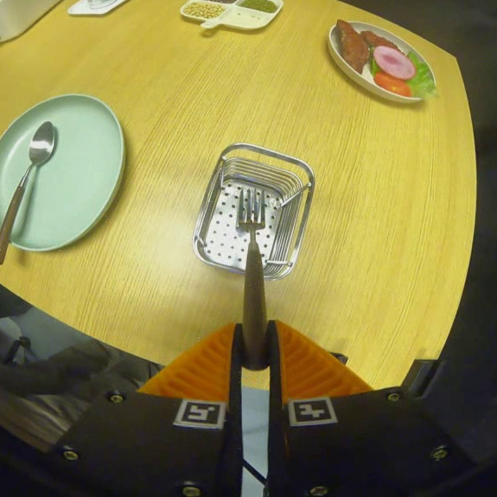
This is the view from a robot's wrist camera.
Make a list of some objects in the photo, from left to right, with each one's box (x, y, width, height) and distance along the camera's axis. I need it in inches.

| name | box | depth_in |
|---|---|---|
| metal wire basket | [193, 143, 122, 136] | 10.5 |
| plate of food | [328, 19, 110, 84] | 13.4 |

